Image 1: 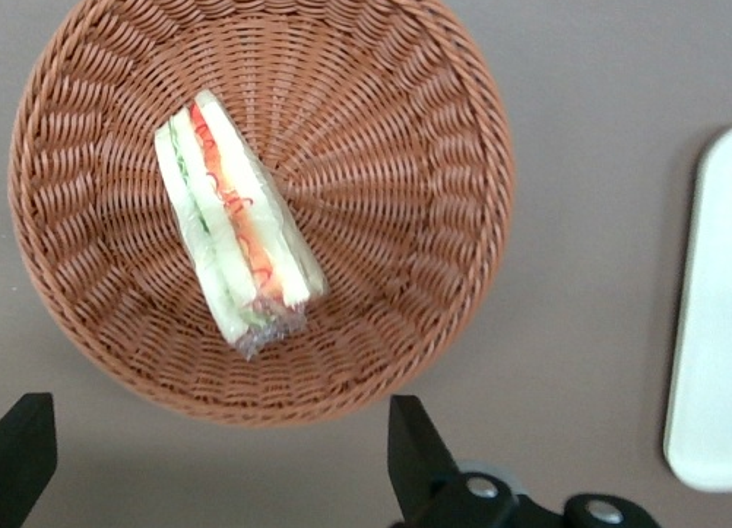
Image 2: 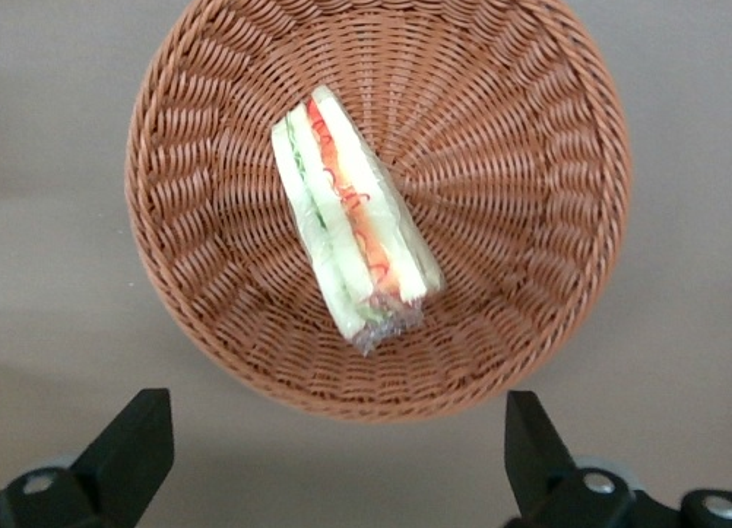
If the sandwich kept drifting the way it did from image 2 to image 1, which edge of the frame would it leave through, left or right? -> left
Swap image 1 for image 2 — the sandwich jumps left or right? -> right
